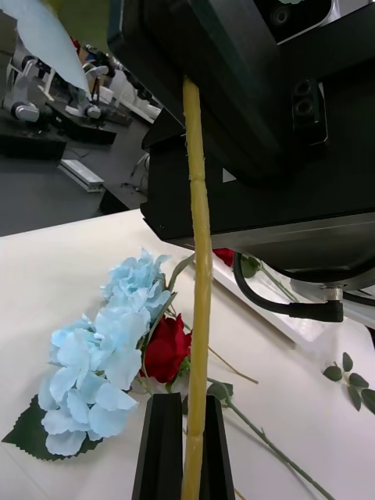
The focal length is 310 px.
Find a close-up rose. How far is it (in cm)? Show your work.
Pixel: (169, 344)
Edge pixels: (155, 377), (182, 322)
Apparent span = √((182 - 155)² + (377 - 322)²) = 61 px
Physical span ≈ 7.5 cm
Distance = focal length · physical span / apparent span = 310 · 7.5 / 61 = 38.1 cm
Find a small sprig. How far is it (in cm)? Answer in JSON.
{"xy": [358, 389], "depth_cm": 60.3}
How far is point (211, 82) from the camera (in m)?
0.070
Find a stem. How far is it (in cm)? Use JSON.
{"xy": [262, 434], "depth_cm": 40.4}
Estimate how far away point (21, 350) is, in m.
0.342
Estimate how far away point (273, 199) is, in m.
0.097
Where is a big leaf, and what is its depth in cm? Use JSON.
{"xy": [29, 433], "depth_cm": 27.7}
